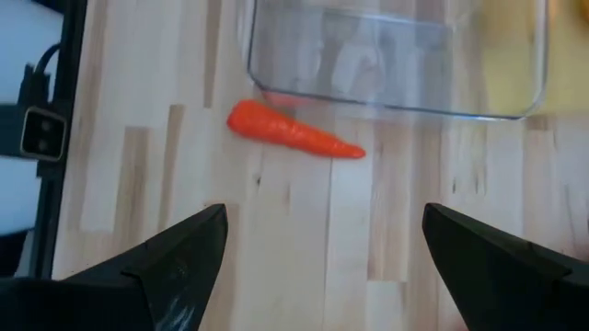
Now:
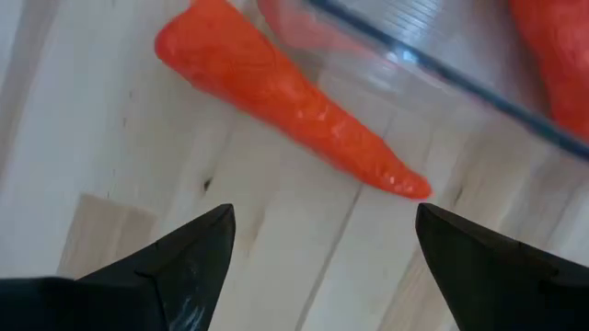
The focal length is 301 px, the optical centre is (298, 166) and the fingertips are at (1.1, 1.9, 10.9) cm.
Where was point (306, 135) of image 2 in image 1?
[295, 143]
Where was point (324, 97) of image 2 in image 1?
[298, 124]
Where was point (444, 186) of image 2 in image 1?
[373, 148]
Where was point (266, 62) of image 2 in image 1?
[268, 117]
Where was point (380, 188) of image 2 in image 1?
[340, 157]
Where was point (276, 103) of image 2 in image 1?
[277, 133]
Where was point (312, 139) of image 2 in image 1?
[299, 144]
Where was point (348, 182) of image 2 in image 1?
[324, 160]
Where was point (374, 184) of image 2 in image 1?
[336, 157]
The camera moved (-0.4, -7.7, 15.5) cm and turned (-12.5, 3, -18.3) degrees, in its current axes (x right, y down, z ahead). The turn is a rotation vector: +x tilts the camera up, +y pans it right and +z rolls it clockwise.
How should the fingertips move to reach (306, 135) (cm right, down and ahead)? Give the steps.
Match in image 1: (295, 143)
Lens distortion: small
Without the rotation = (295, 143) rotated by (12.5, -3, 18.3) degrees = (297, 73)
Disparity in y = 73 - 135 = -62 px
Pixels from centre = 73 - 166 = -93 px
Depth = (focal length · move down - pixels from centre · move ahead) / disparity = (301 · (-7.7) - (-93) · 15.5) / (-62) = (-2317.7 - (-1441.5)) / (-62) = -876.2 / (-62) = 14.1 cm
Right of the camera = (x - centre x) · depth / focal length = (306 - 298) · 14.1 / 301 = 0.4 cm
Down from the camera = (y - centre y) · depth / focal length = (135 - 166) · 14.1 / 301 = -1.5 cm
From the fingertips = (right, down, depth) - fingertips = (0.4, -1.5, 14.1) - (1.1, 1.9, 10.9) = (-0.7, -3.4, 3.2) cm
Would the fingertips close on that exact spot? no
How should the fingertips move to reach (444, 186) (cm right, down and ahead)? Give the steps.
Match in image 1: (373, 148)
Lens distortion: small
Without the rotation = (373, 148) rotated by (12.5, -3, 18.3) degrees = (371, 105)
Disparity in y = 105 - 186 = -81 px
Pixels from centre = 105 - 166 = -61 px
Depth = (focal length · move down - pixels from centre · move ahead) / disparity = (301 · (-7.7) - (-61) · 15.5) / (-81) = (-2317.7 - (-945.5)) / (-81) = -1372.2 / (-81) = 16.9 cm
Right of the camera = (x - centre x) · depth / focal length = (444 - 298) · 16.9 / 301 = 8.2 cm
Down from the camera = (y - centre y) · depth / focal length = (186 - 166) · 16.9 / 301 = 1.1 cm
From the fingertips = (right, down, depth) - fingertips = (8.2, 1.1, 16.9) - (1.1, 1.9, 10.9) = (7.1, -0.8, 6.0) cm
Would the fingertips close on that exact spot? no
